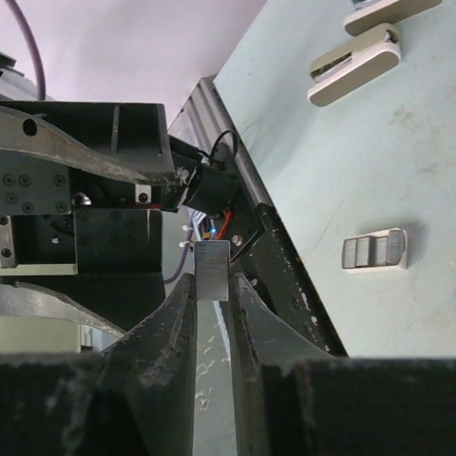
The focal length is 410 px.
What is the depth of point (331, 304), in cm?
38.5
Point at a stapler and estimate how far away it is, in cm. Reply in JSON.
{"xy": [367, 56], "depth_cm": 39.8}
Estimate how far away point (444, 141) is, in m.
0.34
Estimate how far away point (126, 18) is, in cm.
67.9
